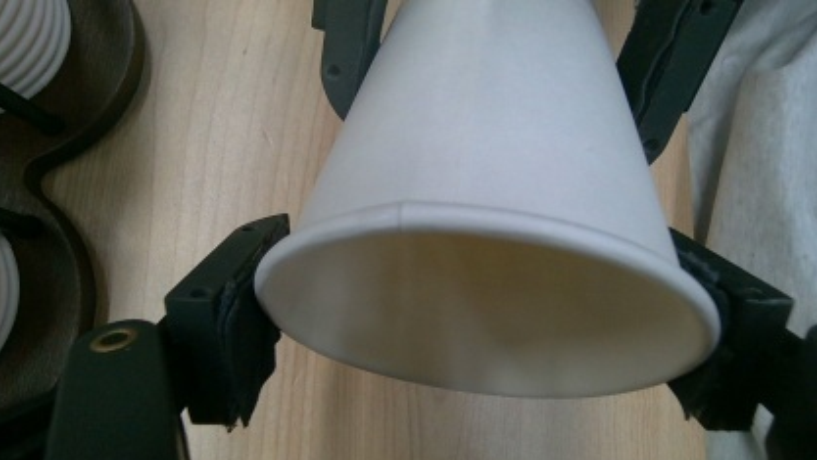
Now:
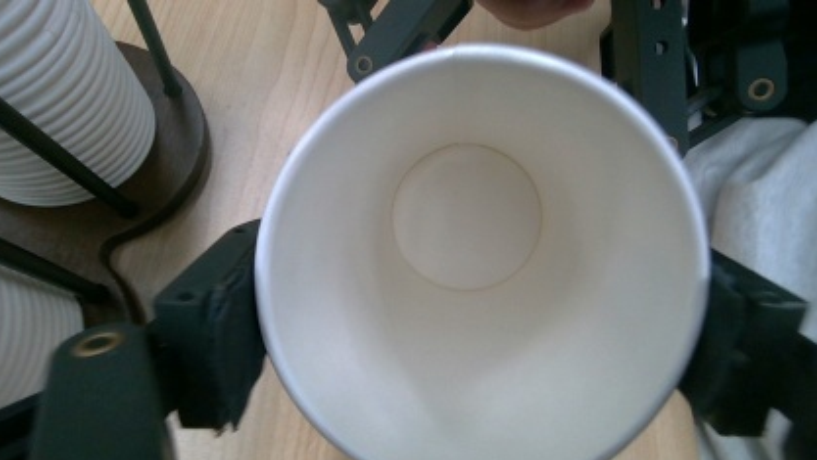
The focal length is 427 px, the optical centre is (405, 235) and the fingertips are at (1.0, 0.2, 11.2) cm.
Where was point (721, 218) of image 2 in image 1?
[742, 113]
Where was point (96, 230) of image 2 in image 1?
[15, 151]
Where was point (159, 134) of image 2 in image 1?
[77, 30]
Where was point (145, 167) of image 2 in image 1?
[65, 71]
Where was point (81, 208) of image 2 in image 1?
out of view
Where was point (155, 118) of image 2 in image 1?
[70, 13]
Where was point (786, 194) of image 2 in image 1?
out of view
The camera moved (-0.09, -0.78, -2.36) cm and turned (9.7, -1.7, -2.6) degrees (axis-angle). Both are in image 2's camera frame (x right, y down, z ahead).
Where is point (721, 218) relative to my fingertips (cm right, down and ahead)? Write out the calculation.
Match in image 1: (742, 113)
Lens distortion: small
Corrected for the turn = (742, 113) rotated by (-9.7, 1.7, 2.6) degrees = (756, 202)
Shift in x = 756 - 721 = 35 px
Pixels from centre = 756 - 405 = 351 px
Depth = (focal length × move right - pixels from centre × move ahead) / shift = (427 × (-0.09) - 351 × (-2.36)) / 35 = (-38.43 - (-828.36)) / 35 = 789.93 / 35 = 22.6 cm
Right of the camera ≈ 16.9 cm
Down from the camera ≈ -0.9 cm
From the fingertips = (right, down, depth) - fingertips = (16.9, -0.9, 22.6) - (1.0, 0.2, 11.2) = (15.9, -1.1, 11.4) cm
Between the fingers? no
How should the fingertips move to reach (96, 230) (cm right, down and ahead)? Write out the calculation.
Match in image 1: (15, 151)
Lens distortion: small
Corrected for the turn = (15, 151) rotated by (-9.7, 1.7, 2.6) degrees = (48, 209)
Shift in x = 48 - 96 = -48 px
Pixels from centre = 48 - 405 = -357 px
Depth = (focal length × move right - pixels from centre × move ahead) / shift = (427 × (-0.09) - (-357) × (-2.36)) / (-48) = (-38.43 - 842.52) / (-48) = -880.95 / (-48) = 18.4 cm
Right of the camera ≈ -13.5 cm
Down from the camera ≈ -0.2 cm
From the fingertips = (right, down, depth) - fingertips = (-13.5, -0.2, 18.4) - (1.0, 0.2, 11.2) = (-14.5, -0.4, 7.2) cm
Between the fingers? no
